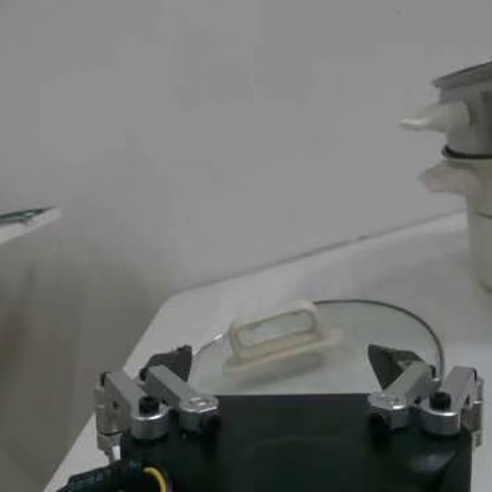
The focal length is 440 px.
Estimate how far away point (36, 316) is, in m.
0.84
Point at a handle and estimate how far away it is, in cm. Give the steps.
Pixel: (445, 116)
Edges: (400, 123), (468, 114)
Span in pixels = sqrt((468 - 400)^2 + (123 - 114)^2) = 69 px
Actual span: about 6.5 cm
Distance = focal length * actual span / span in pixels = 440 * 6.5 / 69 = 41.4 cm
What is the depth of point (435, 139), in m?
0.70
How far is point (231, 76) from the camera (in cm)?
69.5
